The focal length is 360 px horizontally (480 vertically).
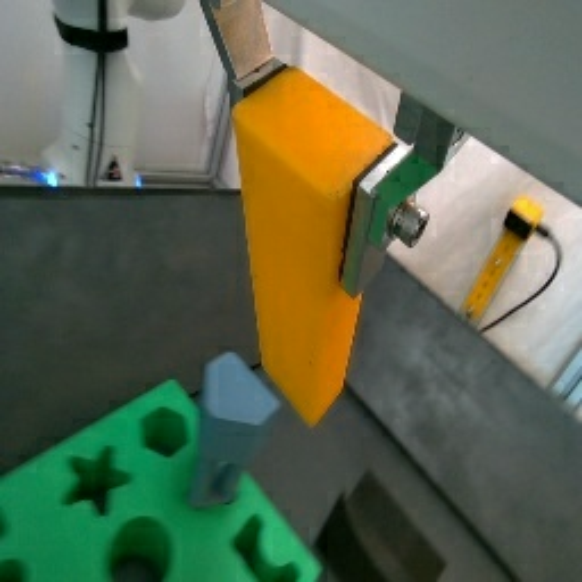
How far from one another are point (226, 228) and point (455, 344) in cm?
41.4

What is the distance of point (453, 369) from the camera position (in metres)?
0.597

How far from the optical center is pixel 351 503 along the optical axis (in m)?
0.463

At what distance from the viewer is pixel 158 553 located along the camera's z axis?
0.325 m

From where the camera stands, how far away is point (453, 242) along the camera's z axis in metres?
0.696

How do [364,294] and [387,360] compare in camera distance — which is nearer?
[387,360]

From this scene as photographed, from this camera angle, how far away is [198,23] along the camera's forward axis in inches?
37.17

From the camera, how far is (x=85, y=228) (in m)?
0.397

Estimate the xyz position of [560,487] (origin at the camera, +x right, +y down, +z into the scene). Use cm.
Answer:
(39.9, 21.1, 51.0)

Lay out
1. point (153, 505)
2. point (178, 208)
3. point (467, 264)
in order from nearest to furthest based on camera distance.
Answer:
1. point (153, 505)
2. point (178, 208)
3. point (467, 264)

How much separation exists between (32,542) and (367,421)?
0.463 meters

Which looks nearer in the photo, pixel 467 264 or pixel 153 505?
pixel 153 505

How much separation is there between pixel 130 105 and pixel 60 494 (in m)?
0.427

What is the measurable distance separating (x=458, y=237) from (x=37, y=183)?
746mm

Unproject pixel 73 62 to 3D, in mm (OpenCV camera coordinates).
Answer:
(-293, -242, 491)

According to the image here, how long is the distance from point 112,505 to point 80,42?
44.4cm

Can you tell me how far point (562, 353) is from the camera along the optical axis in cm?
61.3

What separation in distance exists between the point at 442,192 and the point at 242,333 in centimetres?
45.6

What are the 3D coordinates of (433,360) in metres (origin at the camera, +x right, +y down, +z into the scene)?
(0.256, 0.086, 0.608)

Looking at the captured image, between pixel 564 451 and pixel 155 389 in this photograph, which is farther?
pixel 564 451

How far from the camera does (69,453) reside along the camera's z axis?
324 mm

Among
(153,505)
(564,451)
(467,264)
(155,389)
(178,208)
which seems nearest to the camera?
(153,505)

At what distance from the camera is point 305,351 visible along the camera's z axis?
0.179m
